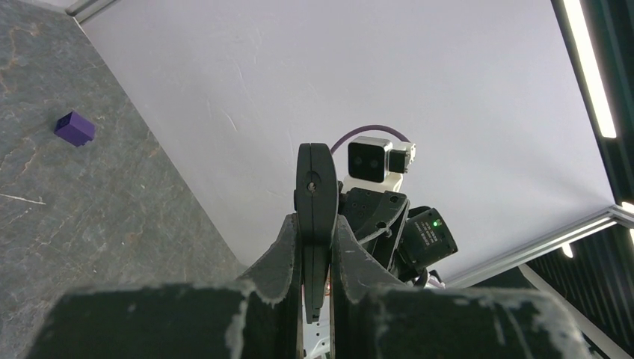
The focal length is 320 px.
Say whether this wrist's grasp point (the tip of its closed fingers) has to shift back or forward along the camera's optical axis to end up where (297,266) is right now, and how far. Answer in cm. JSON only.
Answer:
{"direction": "back", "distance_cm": 5.3}

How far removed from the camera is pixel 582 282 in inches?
129.97

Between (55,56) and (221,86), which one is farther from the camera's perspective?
(221,86)

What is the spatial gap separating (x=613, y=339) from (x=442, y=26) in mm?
4048

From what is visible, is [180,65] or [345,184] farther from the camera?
[180,65]

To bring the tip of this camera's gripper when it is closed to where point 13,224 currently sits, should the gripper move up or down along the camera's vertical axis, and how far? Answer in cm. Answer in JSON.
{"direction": "down", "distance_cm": 3.3}

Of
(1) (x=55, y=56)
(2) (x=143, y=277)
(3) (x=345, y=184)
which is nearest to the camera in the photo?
(3) (x=345, y=184)

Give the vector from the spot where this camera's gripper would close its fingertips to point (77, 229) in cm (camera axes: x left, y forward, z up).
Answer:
(34.4, 30.2, -5.0)

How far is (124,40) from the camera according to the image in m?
0.72

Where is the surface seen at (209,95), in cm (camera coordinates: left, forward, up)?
(26.6, 76.1, 20.1)

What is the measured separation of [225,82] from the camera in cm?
75.4

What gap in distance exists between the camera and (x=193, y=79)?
751mm

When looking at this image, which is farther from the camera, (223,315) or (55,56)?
(55,56)

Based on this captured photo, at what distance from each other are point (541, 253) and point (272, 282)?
1.00 meters

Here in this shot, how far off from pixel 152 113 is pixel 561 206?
105.8 centimetres

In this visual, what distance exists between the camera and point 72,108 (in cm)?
54.7

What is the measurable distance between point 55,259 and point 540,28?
3.246ft

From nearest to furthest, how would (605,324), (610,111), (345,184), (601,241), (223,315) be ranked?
(223,315)
(345,184)
(610,111)
(601,241)
(605,324)

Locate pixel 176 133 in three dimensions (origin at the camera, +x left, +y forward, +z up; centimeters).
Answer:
(35.2, 78.0, 11.4)

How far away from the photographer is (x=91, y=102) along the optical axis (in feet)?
1.96

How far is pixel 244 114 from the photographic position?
2.536ft

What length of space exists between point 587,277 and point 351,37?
12.538 ft

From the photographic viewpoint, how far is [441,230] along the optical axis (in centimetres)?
35.0

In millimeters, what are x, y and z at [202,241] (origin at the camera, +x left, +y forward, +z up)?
(268, 725, -138)

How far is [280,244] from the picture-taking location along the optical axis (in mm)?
106

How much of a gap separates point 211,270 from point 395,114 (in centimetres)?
55.1

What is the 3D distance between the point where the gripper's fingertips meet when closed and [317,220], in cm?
3.6
